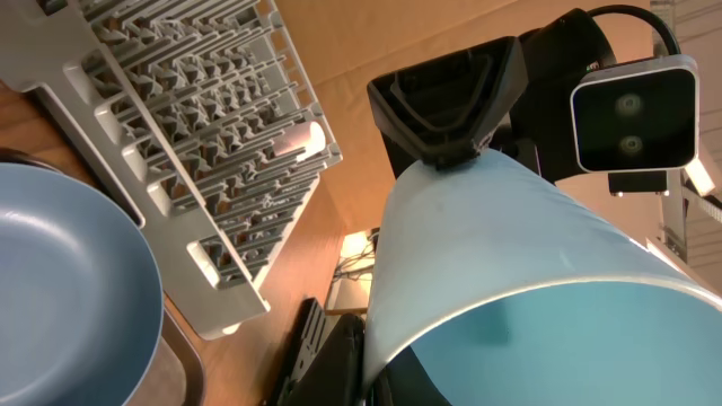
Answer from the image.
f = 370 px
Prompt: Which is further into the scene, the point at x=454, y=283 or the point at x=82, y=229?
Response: The point at x=82, y=229.

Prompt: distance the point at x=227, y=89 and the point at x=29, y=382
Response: 46.6cm.

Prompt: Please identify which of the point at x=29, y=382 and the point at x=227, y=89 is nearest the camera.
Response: The point at x=29, y=382.

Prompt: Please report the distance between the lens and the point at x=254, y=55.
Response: 72.3cm.

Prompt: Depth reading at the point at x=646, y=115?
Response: 14.8cm.

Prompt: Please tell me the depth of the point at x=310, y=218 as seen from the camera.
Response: 81.9cm.

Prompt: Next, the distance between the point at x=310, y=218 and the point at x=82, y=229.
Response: 51.9cm.

